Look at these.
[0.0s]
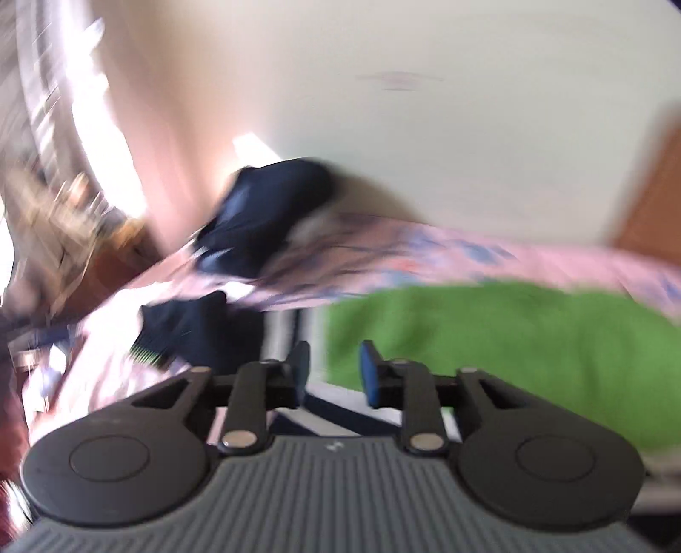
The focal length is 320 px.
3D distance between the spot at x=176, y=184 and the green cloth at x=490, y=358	712 mm
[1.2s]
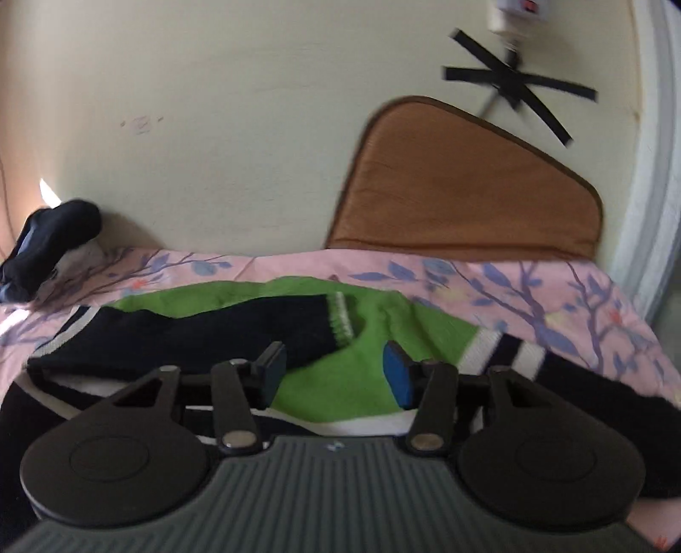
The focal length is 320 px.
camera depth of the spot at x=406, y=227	375 mm
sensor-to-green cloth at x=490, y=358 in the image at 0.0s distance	220 mm
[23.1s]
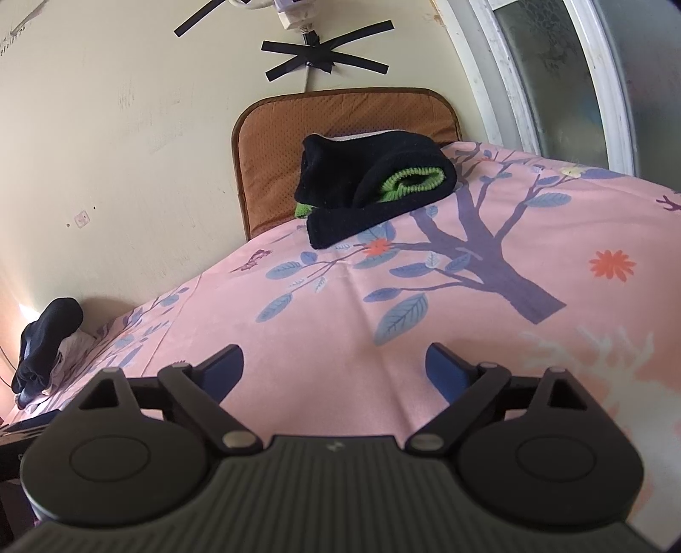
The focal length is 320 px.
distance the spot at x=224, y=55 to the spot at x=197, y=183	213 mm
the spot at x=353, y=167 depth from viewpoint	342 mm
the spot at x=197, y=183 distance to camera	453 mm
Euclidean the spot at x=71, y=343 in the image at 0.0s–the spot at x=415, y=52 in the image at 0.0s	634 mm
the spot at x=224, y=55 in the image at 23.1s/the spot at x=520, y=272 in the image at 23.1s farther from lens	the spot at x=224, y=55 in the image at 23.1s
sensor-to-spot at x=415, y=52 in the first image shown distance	299 mm
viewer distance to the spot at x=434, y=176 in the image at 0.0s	391 mm
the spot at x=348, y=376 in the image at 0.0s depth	239 mm
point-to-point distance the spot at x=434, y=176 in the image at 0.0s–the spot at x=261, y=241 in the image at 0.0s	237 mm
